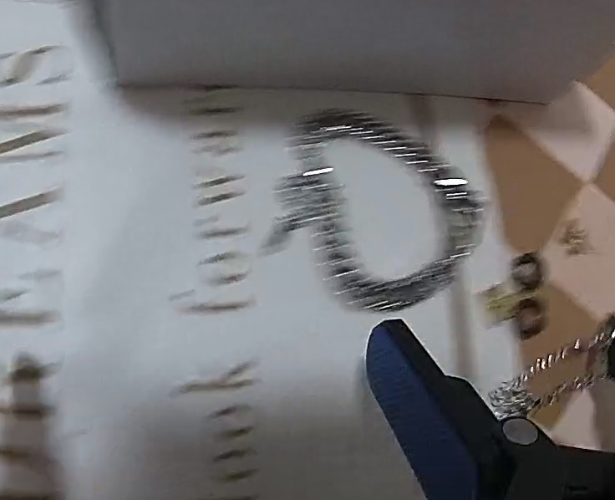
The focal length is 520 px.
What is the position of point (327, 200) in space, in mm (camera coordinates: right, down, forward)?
(6, -15, 160)

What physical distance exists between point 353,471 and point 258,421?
1.31 inches

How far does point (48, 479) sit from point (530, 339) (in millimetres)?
159

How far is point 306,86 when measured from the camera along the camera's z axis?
16.7 centimetres

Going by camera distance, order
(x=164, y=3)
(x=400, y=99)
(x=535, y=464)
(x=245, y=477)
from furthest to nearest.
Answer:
(x=400, y=99) > (x=245, y=477) > (x=164, y=3) > (x=535, y=464)

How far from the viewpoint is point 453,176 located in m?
0.175

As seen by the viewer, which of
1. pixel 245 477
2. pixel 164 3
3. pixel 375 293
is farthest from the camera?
pixel 375 293

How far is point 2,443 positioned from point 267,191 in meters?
0.109

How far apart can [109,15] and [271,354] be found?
10.3 cm

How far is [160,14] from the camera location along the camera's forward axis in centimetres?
11.9

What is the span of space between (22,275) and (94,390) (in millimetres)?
39

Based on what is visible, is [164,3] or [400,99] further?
[400,99]

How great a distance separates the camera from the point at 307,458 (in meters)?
0.141

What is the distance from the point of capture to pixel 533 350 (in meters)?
0.168

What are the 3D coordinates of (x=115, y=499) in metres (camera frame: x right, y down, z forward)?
(-0.048, 0.071, 0.124)

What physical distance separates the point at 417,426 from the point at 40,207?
0.387 feet

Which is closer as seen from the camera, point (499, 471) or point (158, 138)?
point (499, 471)

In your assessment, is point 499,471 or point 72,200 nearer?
point 499,471

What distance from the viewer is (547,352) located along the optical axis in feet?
0.557

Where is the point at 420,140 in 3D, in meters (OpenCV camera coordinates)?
(0.041, -0.037, 0.175)

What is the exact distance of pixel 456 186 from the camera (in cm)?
17.5

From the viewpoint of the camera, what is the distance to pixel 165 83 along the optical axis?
0.153 meters

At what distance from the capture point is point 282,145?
161mm
